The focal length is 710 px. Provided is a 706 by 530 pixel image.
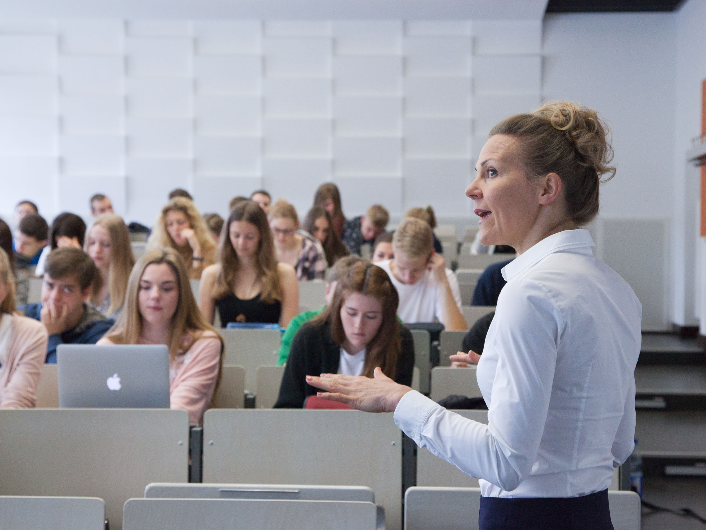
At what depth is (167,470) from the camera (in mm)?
2153

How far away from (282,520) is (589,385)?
2.69ft

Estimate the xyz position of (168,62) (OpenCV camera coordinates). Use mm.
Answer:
(-2453, -2691, 9450)

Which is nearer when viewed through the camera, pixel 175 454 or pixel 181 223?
pixel 175 454

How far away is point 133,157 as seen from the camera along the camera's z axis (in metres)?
9.53

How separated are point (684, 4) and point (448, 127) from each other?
3.15 metres

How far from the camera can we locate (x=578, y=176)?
1.12 m

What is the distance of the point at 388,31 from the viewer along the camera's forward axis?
9331 mm

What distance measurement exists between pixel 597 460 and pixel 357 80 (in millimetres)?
8744

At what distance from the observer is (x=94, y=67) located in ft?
31.1

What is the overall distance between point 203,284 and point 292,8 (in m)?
6.05

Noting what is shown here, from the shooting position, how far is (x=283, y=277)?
3.86 meters

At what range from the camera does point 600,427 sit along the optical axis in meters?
1.07

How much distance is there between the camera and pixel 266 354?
3372 millimetres

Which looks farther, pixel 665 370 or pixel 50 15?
pixel 50 15

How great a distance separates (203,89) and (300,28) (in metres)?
1.52

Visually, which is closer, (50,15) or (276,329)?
(276,329)

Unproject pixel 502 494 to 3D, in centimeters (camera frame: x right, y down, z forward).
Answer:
(23, 36, 110)

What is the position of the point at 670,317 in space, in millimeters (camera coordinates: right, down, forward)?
(3687, 610, 8170)

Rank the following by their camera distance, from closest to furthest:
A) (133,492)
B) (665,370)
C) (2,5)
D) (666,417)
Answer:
1. (133,492)
2. (666,417)
3. (665,370)
4. (2,5)

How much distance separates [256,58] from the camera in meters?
9.41

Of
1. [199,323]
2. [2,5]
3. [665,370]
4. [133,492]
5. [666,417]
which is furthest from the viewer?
[2,5]

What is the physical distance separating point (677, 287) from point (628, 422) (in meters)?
7.61
